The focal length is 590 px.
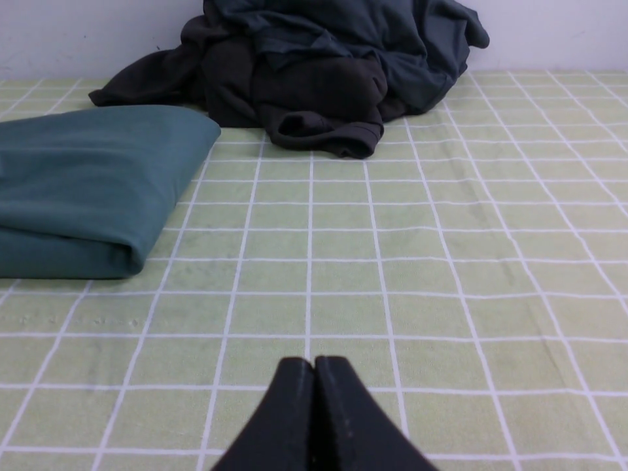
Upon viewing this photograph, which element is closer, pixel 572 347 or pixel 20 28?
pixel 572 347

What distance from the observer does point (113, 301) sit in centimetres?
36.7

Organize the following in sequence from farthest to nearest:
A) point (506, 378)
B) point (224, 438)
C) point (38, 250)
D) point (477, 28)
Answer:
point (477, 28) → point (38, 250) → point (506, 378) → point (224, 438)

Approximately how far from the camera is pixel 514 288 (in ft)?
1.241

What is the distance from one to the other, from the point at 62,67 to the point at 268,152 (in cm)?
35.4

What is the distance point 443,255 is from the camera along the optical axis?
1.346ft

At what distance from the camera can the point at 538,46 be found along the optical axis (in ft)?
2.393

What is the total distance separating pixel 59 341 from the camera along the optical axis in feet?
1.105

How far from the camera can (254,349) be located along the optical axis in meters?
0.331

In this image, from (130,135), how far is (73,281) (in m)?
0.139

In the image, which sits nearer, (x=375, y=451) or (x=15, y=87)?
(x=375, y=451)

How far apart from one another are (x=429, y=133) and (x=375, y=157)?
7.6cm

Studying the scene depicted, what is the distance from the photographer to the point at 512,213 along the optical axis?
17.98 inches

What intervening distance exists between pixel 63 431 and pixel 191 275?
132 millimetres

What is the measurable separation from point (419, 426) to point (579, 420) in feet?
0.253

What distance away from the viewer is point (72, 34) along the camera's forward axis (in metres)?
0.716

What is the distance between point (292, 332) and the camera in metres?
0.343

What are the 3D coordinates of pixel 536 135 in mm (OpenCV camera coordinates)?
(211, -95, 577)

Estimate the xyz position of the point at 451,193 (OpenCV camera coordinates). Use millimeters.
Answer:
(111, -34, 484)

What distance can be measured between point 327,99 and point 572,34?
351mm

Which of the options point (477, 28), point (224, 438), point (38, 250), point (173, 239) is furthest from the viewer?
point (477, 28)

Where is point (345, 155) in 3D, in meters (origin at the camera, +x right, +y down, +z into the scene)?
(0.029, -0.073, 0.544)
